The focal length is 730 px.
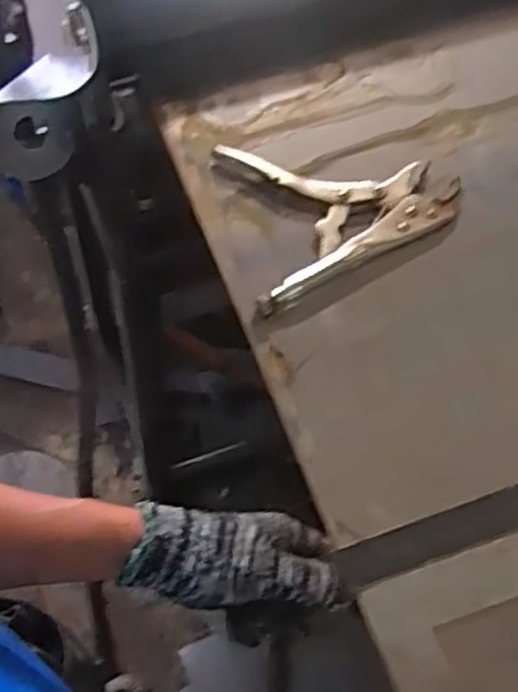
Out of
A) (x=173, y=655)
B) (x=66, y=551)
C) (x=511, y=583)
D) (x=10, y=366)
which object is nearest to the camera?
(x=66, y=551)

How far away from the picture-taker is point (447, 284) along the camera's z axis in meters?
0.630

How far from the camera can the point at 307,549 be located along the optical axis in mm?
528

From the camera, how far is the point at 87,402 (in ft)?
5.010

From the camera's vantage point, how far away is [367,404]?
1.932 ft

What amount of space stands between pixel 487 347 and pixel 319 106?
273 mm

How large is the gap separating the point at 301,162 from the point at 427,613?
395 millimetres

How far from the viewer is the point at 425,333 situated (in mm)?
618

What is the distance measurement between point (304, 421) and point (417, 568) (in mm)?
136

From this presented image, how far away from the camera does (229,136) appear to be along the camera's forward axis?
68.1 cm

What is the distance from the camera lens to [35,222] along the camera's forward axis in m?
1.614

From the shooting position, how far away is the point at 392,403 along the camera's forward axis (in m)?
0.592

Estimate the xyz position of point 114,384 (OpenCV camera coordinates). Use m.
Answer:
(-0.312, 0.085, 1.534)

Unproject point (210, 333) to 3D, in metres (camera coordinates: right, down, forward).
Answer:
(-0.106, -0.024, 1.521)

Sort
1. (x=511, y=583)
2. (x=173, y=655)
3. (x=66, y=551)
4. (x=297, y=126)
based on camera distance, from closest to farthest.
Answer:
1. (x=66, y=551)
2. (x=511, y=583)
3. (x=297, y=126)
4. (x=173, y=655)

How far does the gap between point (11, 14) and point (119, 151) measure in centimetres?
19.8

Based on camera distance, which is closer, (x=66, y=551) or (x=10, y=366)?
(x=66, y=551)

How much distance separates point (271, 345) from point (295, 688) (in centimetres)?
92.4

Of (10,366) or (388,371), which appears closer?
(388,371)

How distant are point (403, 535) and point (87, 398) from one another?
3.597 ft

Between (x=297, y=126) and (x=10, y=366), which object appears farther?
(x=10, y=366)

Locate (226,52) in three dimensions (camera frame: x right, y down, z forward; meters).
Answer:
(-0.035, -0.288, 0.741)

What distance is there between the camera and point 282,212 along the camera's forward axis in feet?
2.116
